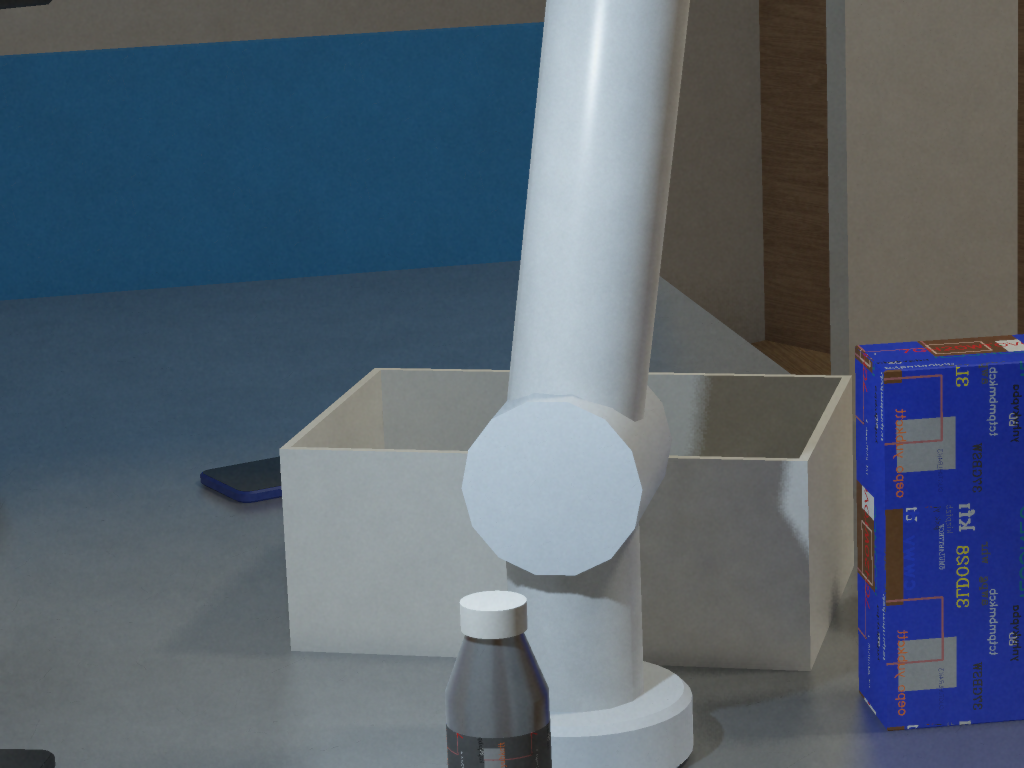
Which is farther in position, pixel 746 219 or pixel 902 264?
pixel 746 219

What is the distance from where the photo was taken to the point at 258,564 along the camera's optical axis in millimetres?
1896

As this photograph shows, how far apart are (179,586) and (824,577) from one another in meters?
0.41

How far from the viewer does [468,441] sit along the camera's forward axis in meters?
1.88

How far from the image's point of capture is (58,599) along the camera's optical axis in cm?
184.0

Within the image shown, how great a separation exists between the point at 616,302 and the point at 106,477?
2.462 ft

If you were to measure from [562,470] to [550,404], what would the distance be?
3.3cm

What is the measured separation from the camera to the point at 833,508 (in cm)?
174.3

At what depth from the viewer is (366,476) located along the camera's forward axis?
5.544ft

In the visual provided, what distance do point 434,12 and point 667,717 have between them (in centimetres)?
416.6

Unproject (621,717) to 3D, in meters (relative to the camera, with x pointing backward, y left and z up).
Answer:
(-1.493, -0.054, -0.166)

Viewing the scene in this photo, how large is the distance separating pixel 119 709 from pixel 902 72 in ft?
8.68

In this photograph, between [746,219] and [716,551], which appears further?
[746,219]

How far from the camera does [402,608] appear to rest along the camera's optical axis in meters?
1.70

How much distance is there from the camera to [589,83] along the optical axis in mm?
1426

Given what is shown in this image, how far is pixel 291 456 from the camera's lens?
1.70m

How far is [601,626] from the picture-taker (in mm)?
1496

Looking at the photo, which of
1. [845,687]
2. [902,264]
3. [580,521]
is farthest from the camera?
[902,264]

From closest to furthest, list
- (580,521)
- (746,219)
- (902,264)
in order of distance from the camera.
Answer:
(580,521)
(902,264)
(746,219)

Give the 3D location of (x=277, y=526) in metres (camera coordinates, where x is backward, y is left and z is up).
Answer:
(-1.979, 0.155, -0.094)

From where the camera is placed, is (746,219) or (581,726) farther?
(746,219)

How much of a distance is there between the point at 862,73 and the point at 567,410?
2715 mm

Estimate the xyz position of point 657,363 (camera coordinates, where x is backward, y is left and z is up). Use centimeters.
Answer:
(-239.6, -11.6, 1.6)
